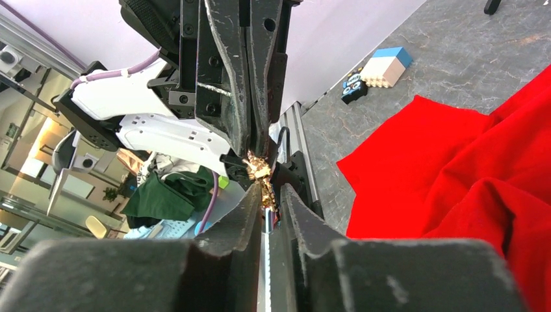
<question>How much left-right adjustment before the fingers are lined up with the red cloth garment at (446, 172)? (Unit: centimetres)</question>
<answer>17.4 cm to the right</answer>
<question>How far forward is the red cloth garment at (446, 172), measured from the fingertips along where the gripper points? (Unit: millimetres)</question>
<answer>About 83 mm</answer>
